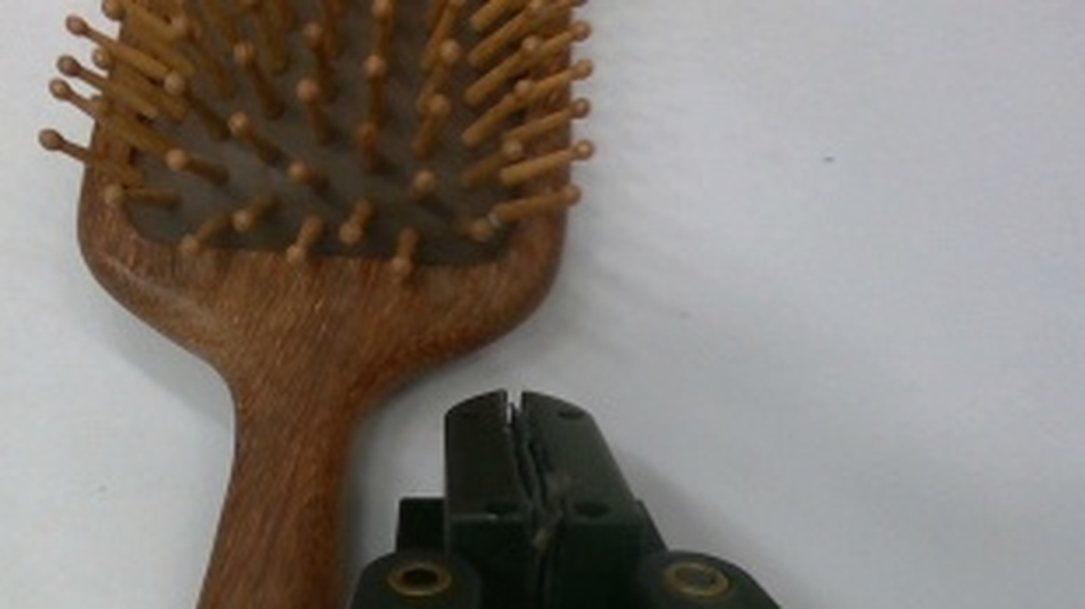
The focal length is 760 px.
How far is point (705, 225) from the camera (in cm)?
14.5
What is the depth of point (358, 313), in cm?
11.9
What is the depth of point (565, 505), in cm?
7.6
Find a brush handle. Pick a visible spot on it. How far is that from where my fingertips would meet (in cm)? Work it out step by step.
Where the fingertips would meet: pixel (496, 463), depth ≈ 11.2 cm
Brush handle: pixel (274, 575), depth ≈ 10.6 cm
Ahead = object depth − fingertip depth = 10.6 − 11.2 = -0.6 cm
Right of the fingertips ≈ -3.1 cm
Down from the fingertips ≈ 1.5 cm
Total distance = √(ahead² + right² + down²) = √((-0.6)² + (-3.1)² + 1.5²) = 3.5 cm
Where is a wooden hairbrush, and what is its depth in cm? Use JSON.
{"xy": [330, 152], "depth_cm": 12.6}
